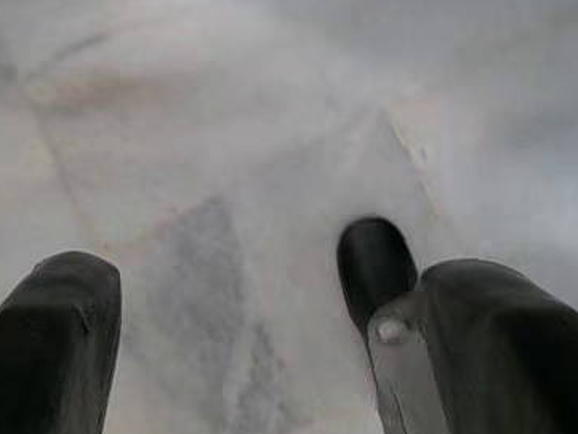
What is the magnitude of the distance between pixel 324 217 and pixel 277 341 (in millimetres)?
131

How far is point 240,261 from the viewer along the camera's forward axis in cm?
64.6

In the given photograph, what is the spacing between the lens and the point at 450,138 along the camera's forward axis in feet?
2.110

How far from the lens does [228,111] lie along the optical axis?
2.134ft

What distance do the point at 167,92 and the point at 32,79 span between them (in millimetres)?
143

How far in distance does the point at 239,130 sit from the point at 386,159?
146mm

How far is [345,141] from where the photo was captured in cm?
64.6

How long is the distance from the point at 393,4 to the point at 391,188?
177mm

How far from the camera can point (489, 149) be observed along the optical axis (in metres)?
0.642

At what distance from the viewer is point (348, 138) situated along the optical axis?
2.119ft

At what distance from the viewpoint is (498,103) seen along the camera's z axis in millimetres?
643

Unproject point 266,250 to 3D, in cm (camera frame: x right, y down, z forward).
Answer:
(-2.3, 3.3, 64.6)

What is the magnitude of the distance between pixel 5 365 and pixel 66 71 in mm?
648

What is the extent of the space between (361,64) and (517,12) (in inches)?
6.04

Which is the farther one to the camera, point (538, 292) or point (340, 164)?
point (340, 164)

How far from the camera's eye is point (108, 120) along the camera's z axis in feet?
2.145

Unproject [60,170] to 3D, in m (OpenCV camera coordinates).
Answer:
(-0.234, -0.048, 0.654)

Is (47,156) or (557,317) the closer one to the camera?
(557,317)

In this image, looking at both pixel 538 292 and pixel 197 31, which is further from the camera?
pixel 197 31

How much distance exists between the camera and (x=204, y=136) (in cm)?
65.1

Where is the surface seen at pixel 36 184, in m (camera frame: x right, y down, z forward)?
(-0.260, -0.033, 0.654)
